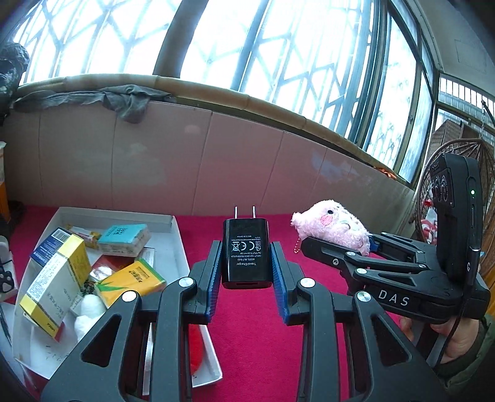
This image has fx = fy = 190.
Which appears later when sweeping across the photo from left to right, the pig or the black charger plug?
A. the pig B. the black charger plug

A

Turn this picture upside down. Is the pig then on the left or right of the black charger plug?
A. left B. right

A

